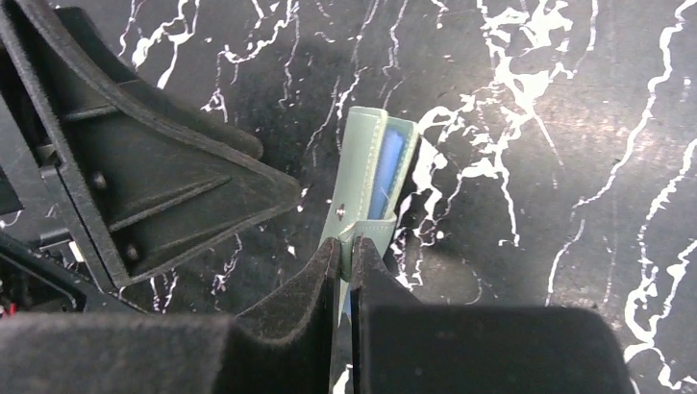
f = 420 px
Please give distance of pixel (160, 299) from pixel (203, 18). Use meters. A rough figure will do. 0.20 meters.
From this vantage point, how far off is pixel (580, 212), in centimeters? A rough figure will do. 22 centimeters.
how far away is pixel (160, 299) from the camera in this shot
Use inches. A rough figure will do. 13 inches.
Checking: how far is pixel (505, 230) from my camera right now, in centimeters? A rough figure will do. 23 centimeters.
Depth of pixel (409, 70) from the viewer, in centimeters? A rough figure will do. 24 centimeters.
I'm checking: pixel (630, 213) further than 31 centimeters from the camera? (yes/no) No.
